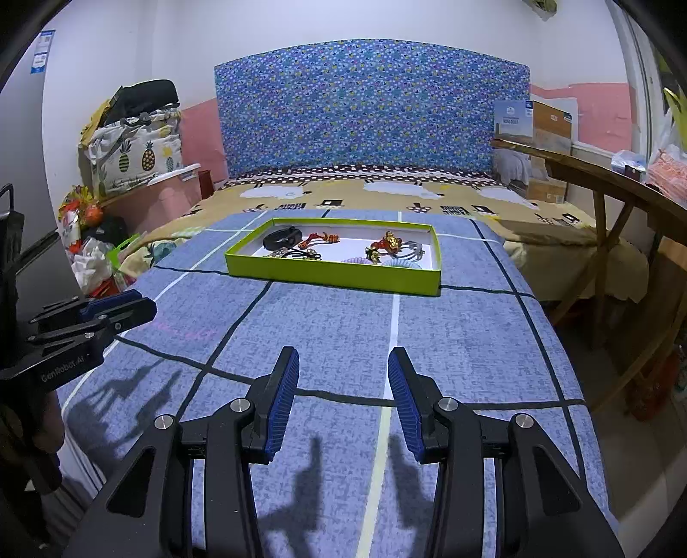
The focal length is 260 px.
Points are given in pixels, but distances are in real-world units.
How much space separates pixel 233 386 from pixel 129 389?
4.56 inches

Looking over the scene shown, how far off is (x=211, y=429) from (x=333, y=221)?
39.9 cm

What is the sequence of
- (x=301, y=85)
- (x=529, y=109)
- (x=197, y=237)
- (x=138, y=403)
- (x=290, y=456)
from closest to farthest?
(x=290, y=456), (x=138, y=403), (x=197, y=237), (x=529, y=109), (x=301, y=85)

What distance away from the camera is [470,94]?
1089 millimetres

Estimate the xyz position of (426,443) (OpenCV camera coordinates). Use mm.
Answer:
(24, 44, 63)

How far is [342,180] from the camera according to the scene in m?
1.195

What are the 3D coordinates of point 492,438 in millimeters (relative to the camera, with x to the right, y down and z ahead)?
(46, 46, 62)

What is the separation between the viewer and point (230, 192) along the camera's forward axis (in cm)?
114.5

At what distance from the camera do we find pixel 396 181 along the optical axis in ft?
3.882

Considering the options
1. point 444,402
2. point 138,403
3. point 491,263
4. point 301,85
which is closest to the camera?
point 444,402

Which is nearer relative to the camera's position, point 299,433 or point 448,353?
point 299,433

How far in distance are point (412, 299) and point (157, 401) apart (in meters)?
0.276

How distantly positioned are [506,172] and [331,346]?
4.830 ft

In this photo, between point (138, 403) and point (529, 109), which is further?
point (529, 109)

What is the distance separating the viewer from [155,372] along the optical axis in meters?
0.198

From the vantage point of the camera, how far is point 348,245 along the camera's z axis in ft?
1.351

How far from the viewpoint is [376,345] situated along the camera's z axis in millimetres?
231

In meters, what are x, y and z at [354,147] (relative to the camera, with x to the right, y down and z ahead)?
(0.077, -0.816, 1.379)

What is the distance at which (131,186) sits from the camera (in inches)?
32.98

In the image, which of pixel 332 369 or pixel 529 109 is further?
pixel 529 109

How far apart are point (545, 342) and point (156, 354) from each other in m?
0.401

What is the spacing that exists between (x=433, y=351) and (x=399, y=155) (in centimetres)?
144.4

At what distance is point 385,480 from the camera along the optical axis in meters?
0.128
